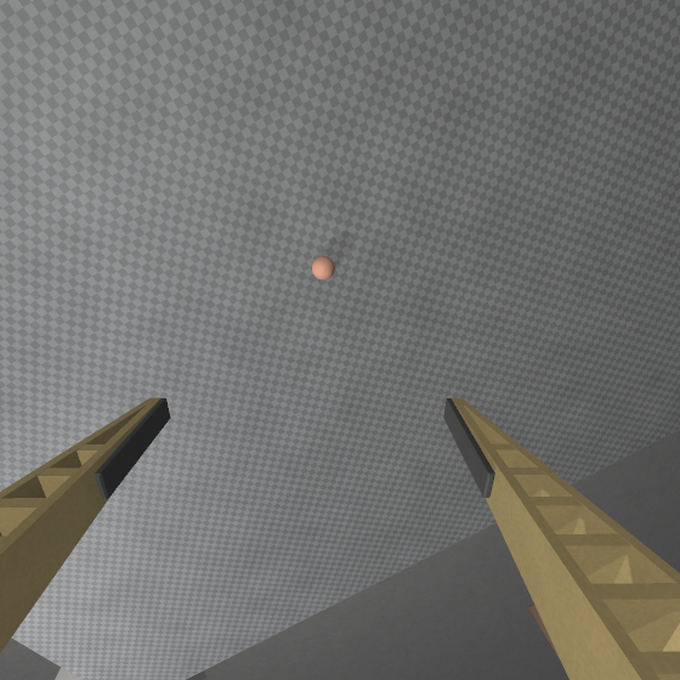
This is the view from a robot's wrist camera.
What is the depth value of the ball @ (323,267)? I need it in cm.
Approximately 36.4 cm

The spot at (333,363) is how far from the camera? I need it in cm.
Approximately 43.2 cm

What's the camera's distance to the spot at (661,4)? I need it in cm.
Approximately 34.1 cm

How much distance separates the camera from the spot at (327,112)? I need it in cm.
Approximately 33.7 cm

